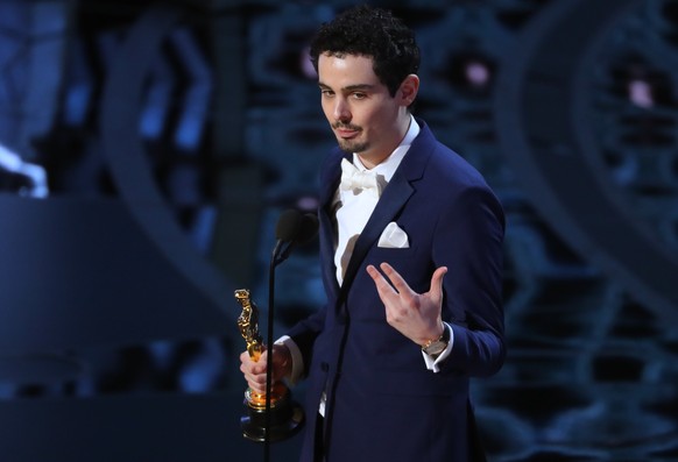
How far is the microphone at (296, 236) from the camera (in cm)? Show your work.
Edges: (272, 255), (318, 220)
Real size across the line of sight ≈ 11.0 cm
Size in the image = √((318 − 272)² + (255 − 220)²) = 58 px
Focal length ≈ 6280 px
Distance from the camera = focal length × real size ÷ size in the image = 6280 × 11.0 ÷ 58 = 1191.0 cm
